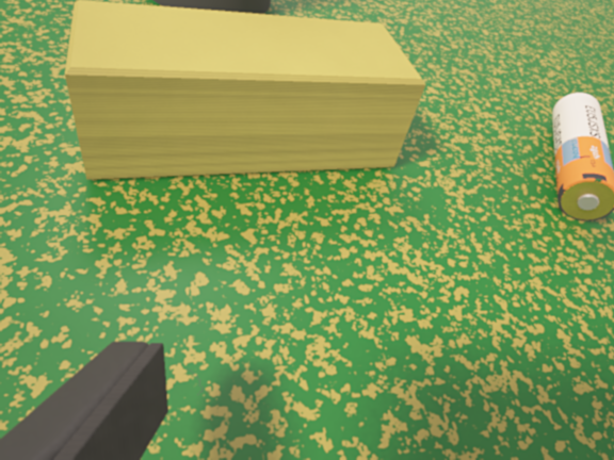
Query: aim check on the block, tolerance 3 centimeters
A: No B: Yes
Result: A
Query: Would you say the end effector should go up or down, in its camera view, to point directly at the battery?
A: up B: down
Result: A
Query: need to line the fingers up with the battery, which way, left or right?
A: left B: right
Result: B
